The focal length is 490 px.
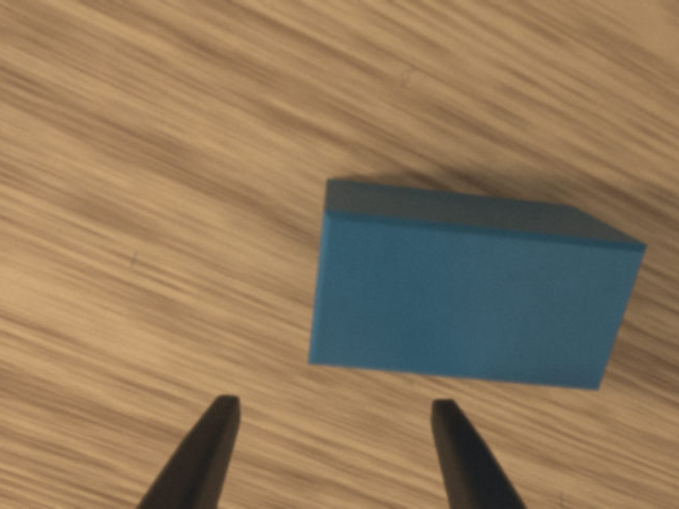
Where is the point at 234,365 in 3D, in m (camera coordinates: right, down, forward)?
(-0.028, 0.030, 0.133)

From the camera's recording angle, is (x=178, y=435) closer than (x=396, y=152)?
No

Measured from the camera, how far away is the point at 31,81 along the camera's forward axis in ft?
0.357

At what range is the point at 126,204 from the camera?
0.118 metres

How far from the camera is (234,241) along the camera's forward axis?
0.121m

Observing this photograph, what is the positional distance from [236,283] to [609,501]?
131 millimetres

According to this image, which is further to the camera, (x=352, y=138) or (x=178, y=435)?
(x=178, y=435)

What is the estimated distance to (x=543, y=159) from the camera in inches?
4.53

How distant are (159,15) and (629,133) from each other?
10.9 centimetres

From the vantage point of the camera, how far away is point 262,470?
0.476 feet

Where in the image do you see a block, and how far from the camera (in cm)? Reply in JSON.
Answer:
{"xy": [468, 286], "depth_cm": 9.0}

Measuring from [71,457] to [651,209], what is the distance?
17.2 centimetres

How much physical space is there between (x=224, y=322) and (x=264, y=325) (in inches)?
0.42

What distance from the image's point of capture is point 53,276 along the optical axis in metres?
0.124

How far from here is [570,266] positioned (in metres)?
0.089

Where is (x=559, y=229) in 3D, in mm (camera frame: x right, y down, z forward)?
(42, -5, 92)

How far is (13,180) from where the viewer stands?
11.6 centimetres
